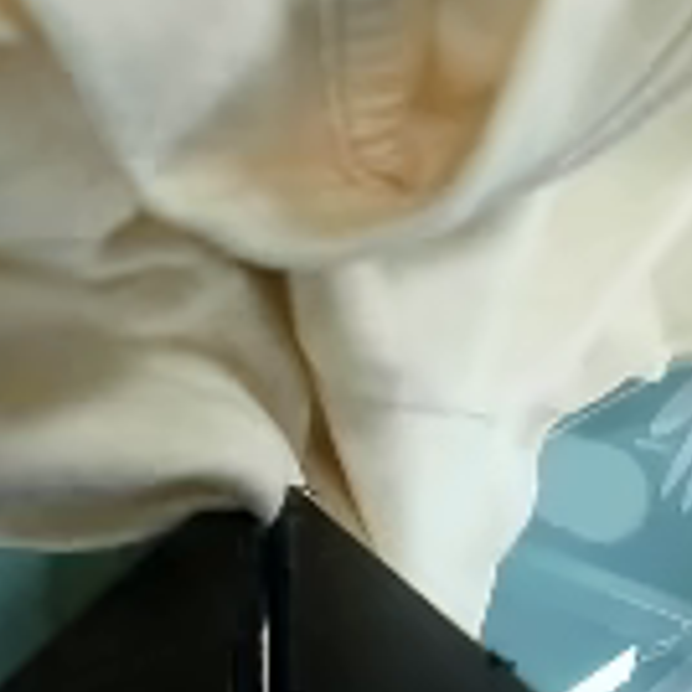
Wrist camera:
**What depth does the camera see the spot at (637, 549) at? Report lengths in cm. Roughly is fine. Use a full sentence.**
From where the picture was taken, the spot at (637, 549) is about 34 cm away.

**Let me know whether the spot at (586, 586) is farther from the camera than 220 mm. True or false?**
true

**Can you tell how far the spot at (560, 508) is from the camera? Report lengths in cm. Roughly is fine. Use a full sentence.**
The spot at (560, 508) sits 30 cm from the camera.

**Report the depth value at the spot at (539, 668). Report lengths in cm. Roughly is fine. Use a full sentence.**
The spot at (539, 668) is at a depth of 33 cm.

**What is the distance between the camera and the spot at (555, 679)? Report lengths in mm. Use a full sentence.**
The distance from the camera to the spot at (555, 679) is 339 mm.

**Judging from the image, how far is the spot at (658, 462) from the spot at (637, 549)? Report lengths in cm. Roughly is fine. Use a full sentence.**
The 3D distance between the spot at (658, 462) and the spot at (637, 549) comes to 3 cm.

